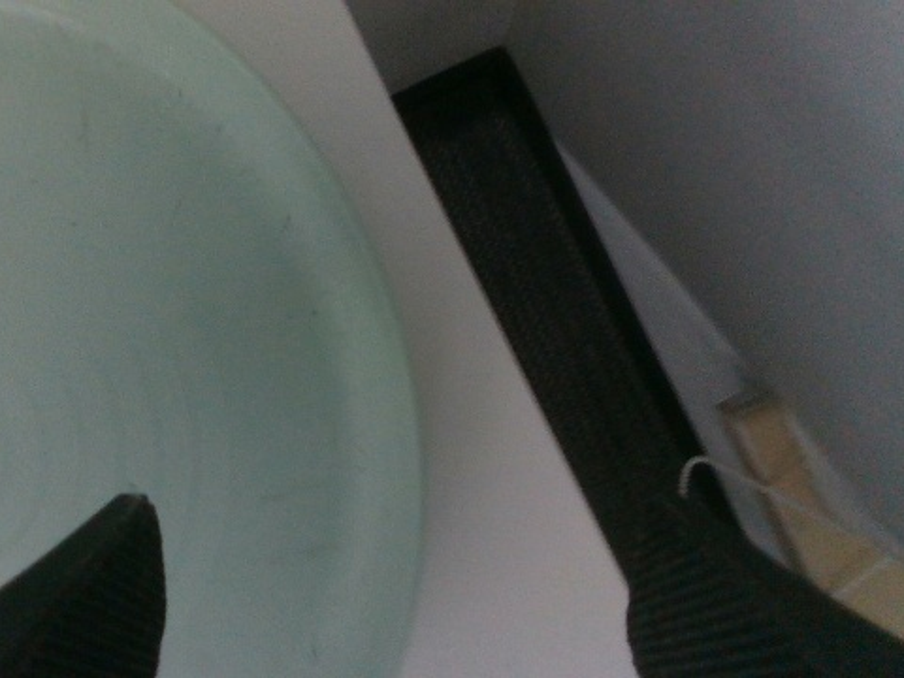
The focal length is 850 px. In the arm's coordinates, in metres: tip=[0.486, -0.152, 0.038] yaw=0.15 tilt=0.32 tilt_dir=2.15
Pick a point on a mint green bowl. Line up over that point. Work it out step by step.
Mint green bowl: at (27, 300)
Going straight down, the gripper lands at: (413, 493)
Offset right in the image ≈ -0.075 m
Offset up in the image ≈ 0.036 m
Image right, in the arm's axes = (cos(yaw), sin(yaw)) = (cos(0.15), sin(0.15)) = (0.989, 0.149)
Image up, in the arm's axes = (-sin(yaw), cos(yaw)) = (-0.149, 0.989)
Move = offset right × image right + offset up × image up = -0.075 × (0.989, 0.149) + 0.036 × (-0.149, 0.989) = (-0.080, 0.024) m
Target = tip + move = (0.486, -0.152) + (-0.080, 0.024) = (0.406, -0.128) m
Length of the move = √((-0.080)² + 0.024²) = 0.084 m
Lined up already (within 0.02 m)? 0.084 ≥ 0.02, so no
